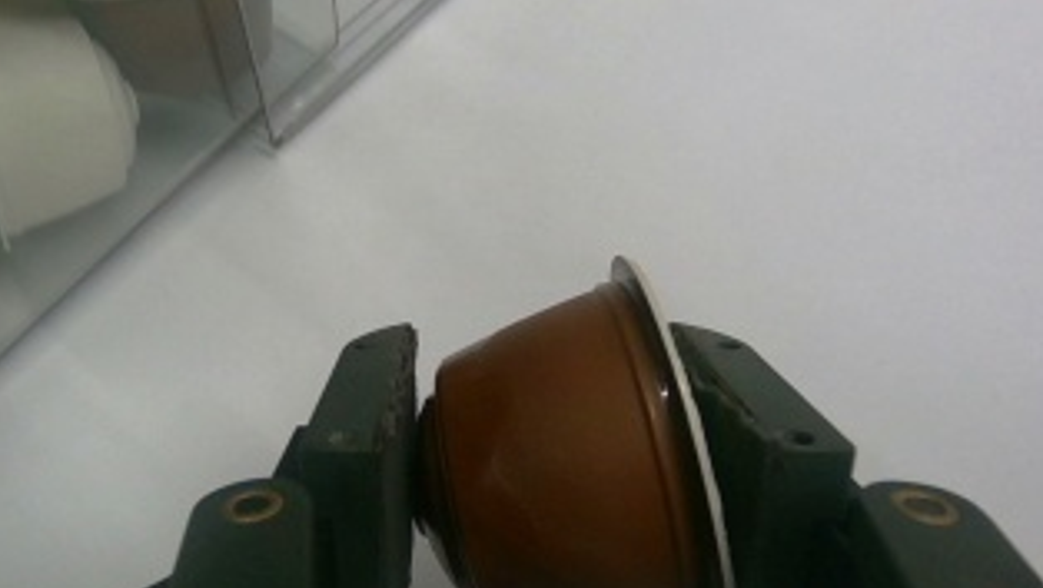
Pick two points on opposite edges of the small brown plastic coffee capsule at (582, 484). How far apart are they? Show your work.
Physical size ≈ 3.4 cm
Opposite edges: (424, 526), (707, 452)
Size in pixels = √((707 − 424)² + (526 − 452)²) = 293 px
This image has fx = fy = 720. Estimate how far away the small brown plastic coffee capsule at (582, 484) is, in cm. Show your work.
Distance = focal length × physical size / size in pixels = 720 × 3.4 / 293 = 8.4 cm
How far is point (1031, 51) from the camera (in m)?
0.231
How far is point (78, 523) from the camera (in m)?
0.149
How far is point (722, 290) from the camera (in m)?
0.186
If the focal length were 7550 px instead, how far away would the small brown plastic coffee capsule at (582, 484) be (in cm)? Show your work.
Distance = focal length × physical size / size in pixels = 7550 × 3.4 / 293 = 87.6 cm
